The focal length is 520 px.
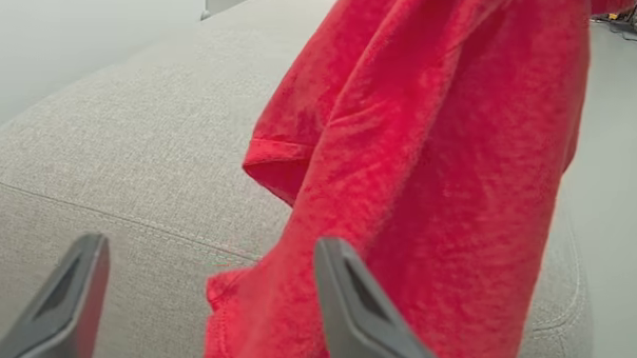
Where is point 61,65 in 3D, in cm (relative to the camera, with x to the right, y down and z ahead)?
(-46.1, -21.4, 89.3)

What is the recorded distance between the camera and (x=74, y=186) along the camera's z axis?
0.39 meters

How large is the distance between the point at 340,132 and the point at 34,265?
1.041ft

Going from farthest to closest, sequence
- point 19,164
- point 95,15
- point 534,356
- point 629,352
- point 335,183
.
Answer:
point 95,15 > point 629,352 > point 19,164 > point 534,356 > point 335,183

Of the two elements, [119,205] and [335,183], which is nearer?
[335,183]

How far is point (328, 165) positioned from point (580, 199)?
1.20 meters

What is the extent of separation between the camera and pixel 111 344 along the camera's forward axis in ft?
1.26

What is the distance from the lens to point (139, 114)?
473mm

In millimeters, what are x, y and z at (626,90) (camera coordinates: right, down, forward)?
(1075, -301, 2127)

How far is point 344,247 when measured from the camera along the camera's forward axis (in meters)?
0.11

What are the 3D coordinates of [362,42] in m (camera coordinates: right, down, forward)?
(0.015, -0.050, 0.207)

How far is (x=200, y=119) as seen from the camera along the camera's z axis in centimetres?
47.3

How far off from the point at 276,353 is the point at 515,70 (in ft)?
0.44

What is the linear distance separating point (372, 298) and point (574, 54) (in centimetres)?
14.5

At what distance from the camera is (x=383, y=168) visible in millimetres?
195

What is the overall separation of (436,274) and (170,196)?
0.770 feet

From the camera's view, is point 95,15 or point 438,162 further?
point 95,15

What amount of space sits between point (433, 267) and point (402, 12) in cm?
9.8

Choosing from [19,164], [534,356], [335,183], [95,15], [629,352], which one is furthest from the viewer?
[95,15]

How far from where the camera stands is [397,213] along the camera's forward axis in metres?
0.22

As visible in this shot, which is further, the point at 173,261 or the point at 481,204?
the point at 173,261

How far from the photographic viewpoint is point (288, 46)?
27.02 inches

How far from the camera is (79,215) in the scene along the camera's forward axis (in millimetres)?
380
